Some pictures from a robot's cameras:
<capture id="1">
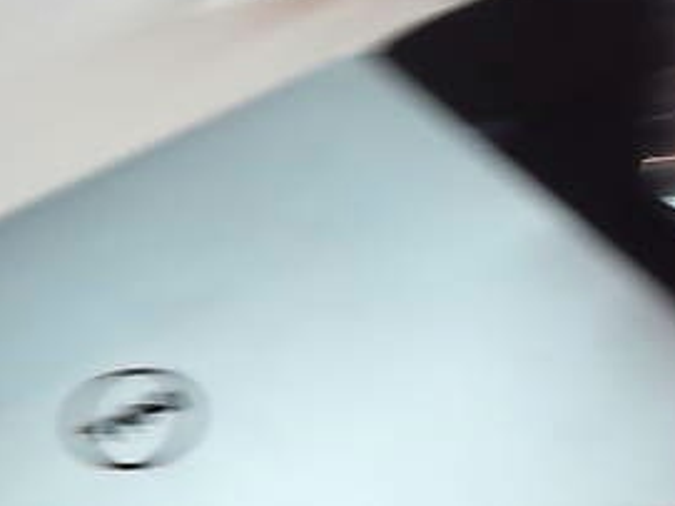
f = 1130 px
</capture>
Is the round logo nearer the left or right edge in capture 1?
left

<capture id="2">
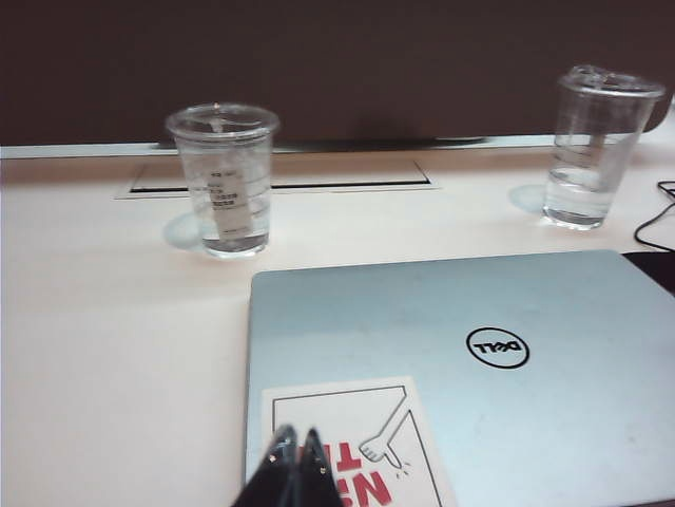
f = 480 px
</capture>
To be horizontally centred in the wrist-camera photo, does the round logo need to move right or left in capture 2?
left

